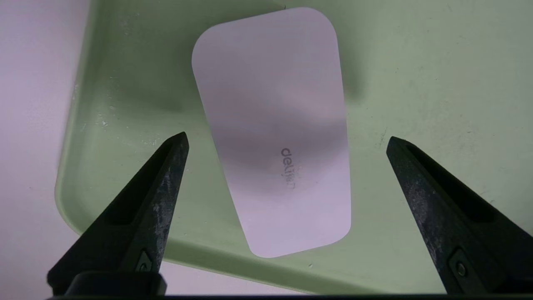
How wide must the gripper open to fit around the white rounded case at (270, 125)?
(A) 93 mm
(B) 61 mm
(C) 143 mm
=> B
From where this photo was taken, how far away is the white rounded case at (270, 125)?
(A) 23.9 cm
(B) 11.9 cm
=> B
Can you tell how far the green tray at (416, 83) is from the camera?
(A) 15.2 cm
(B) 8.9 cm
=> A
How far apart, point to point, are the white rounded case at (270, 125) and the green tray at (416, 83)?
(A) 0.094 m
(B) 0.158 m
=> A
